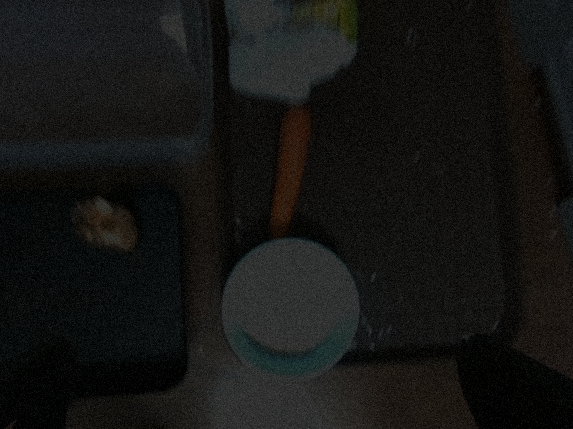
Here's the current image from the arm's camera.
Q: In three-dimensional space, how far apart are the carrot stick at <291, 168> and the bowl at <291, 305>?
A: 5.1 in
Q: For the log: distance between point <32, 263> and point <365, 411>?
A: 13.9 in
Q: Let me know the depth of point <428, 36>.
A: 16.9 in
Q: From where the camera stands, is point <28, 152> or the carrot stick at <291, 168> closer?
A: point <28, 152>
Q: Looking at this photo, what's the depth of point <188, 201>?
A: 15.3 in
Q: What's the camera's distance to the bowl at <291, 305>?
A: 14.8 in
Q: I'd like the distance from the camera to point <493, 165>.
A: 16.7 in
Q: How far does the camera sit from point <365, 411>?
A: 15.3 in
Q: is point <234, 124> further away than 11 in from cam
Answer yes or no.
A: yes
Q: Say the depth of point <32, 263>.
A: 14.5 in
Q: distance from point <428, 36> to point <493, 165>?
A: 6.1 in
